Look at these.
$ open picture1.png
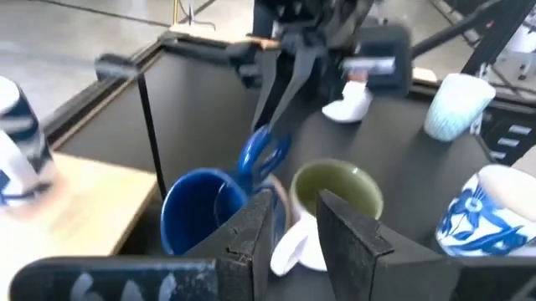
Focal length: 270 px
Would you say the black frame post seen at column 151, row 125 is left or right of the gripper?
Left

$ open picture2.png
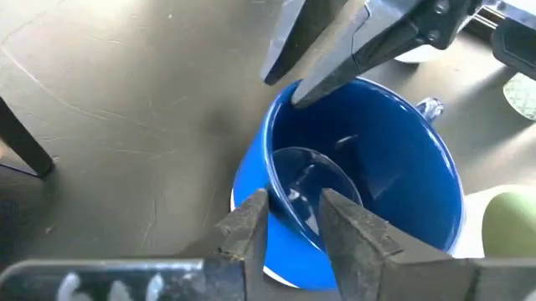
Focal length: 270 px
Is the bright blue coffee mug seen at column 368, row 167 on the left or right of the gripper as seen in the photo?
Right

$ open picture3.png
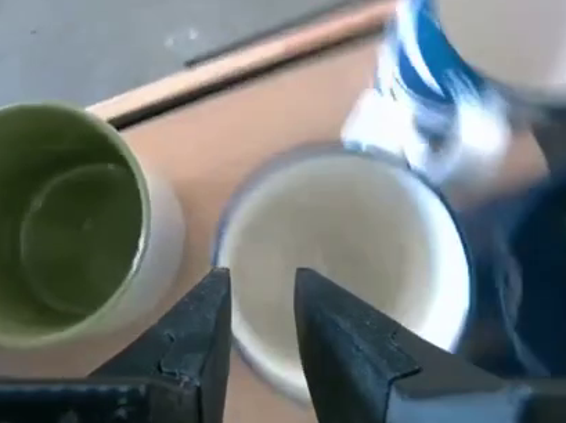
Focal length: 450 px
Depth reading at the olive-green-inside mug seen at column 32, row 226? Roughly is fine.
Approximately 25cm

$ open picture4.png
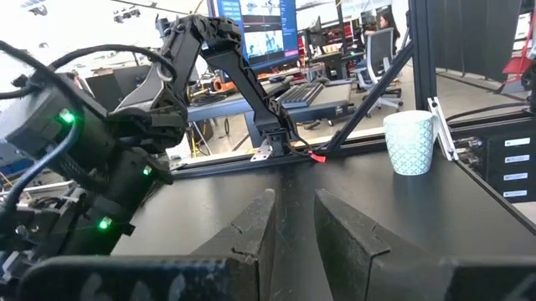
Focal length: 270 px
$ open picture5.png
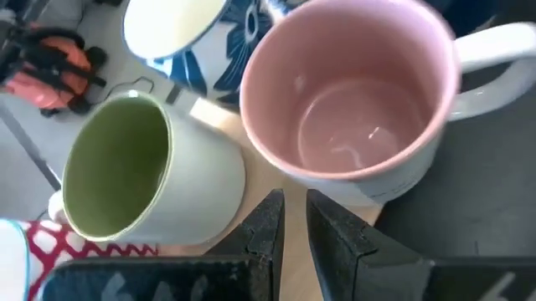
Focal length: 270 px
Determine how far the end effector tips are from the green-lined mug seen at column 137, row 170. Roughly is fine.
Approximately 17cm

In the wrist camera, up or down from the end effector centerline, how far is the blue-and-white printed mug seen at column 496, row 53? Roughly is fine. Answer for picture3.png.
Up: 5cm

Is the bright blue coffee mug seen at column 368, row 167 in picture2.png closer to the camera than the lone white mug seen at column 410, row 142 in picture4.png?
Yes

